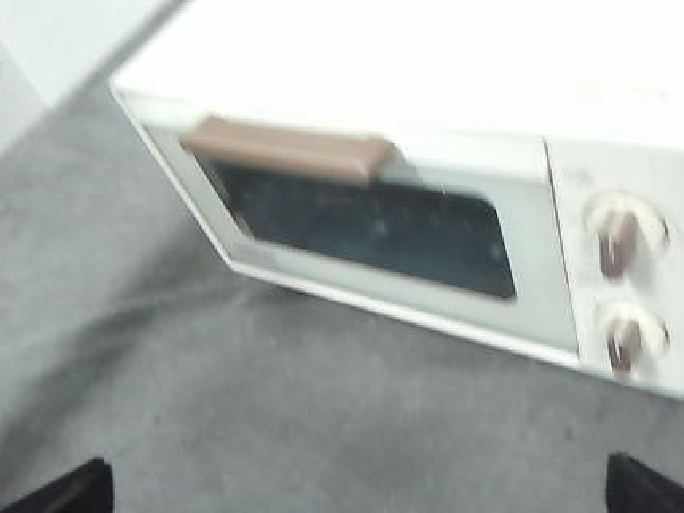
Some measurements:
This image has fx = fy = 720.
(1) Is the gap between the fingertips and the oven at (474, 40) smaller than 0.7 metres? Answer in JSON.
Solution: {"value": true}
